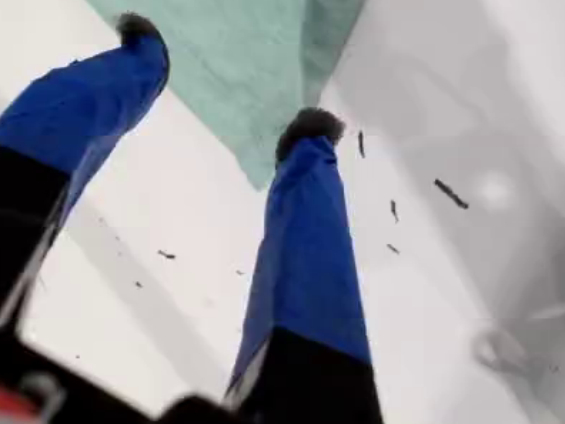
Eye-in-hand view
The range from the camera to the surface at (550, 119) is 20.6 centimetres.
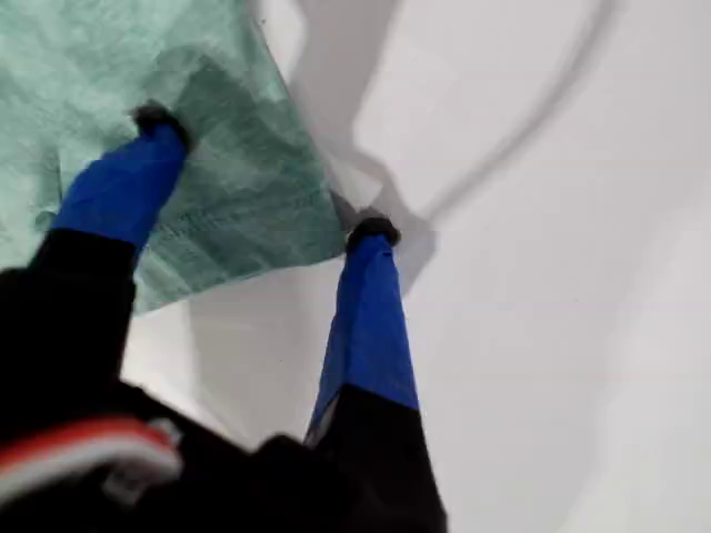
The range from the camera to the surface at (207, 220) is 16.0 centimetres.
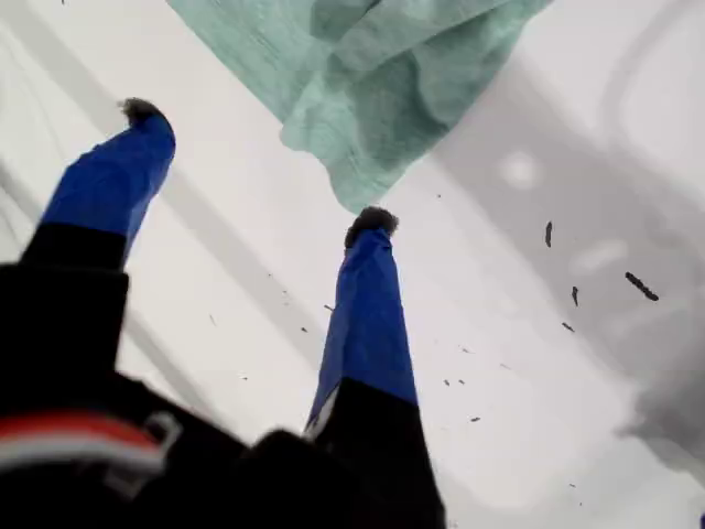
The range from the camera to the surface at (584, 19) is 17.1 centimetres.
